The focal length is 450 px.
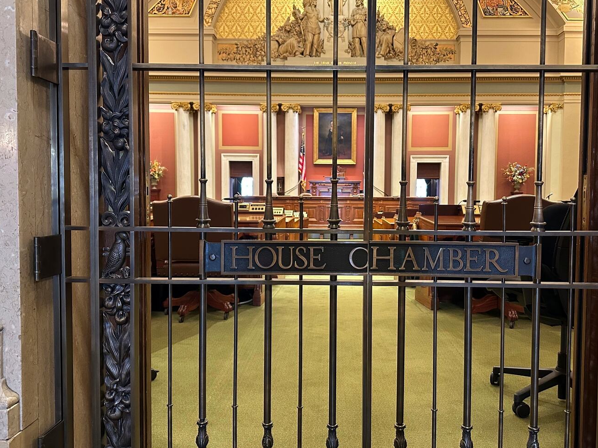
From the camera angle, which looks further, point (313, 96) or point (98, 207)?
point (313, 96)

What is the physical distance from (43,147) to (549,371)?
3235mm

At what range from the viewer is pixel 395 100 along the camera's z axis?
40.1 ft

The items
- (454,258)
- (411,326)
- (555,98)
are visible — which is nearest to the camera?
(454,258)

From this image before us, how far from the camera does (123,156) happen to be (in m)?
1.87

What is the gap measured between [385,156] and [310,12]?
4.46 meters

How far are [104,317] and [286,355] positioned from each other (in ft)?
6.33

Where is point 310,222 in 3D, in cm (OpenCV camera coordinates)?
(28, -4, 1073)

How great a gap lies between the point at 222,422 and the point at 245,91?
10874 millimetres

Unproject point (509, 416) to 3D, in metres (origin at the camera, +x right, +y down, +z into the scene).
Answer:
(1.25, 1.14, 2.61)

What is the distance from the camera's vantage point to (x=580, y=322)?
6.45ft

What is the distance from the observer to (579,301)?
200cm

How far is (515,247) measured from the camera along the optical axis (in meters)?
1.71

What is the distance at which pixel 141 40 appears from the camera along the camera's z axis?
2.12 meters

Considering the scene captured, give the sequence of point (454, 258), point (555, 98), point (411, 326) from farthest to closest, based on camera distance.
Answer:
1. point (555, 98)
2. point (411, 326)
3. point (454, 258)

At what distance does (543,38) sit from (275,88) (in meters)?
11.0

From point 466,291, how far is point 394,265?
0.43 m

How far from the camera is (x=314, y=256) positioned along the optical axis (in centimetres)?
178

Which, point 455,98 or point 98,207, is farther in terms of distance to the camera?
point 455,98

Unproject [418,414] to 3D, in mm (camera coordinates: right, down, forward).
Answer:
(708, 1129, 2632)

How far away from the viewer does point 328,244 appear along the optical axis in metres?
1.78

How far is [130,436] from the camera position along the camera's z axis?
191cm

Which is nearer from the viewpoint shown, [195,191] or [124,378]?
[124,378]
